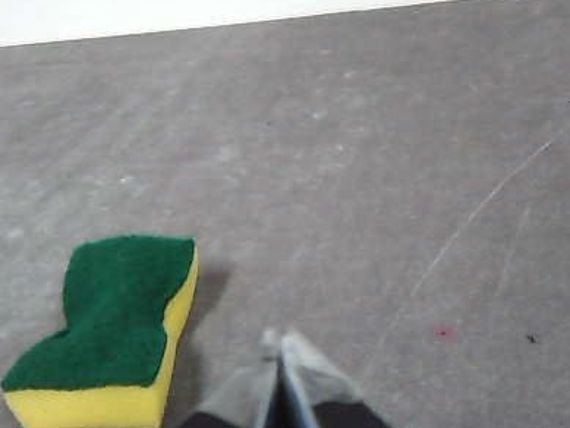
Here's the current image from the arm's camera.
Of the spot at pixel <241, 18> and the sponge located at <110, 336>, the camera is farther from the spot at pixel <241, 18>.
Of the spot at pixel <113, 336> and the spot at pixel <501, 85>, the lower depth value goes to the spot at pixel <113, 336>.
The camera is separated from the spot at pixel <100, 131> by five hundred sixty-nine millimetres.
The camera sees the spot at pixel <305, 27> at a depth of seven hundred thirty-eight millimetres.
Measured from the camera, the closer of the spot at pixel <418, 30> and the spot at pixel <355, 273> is the spot at pixel <355, 273>.
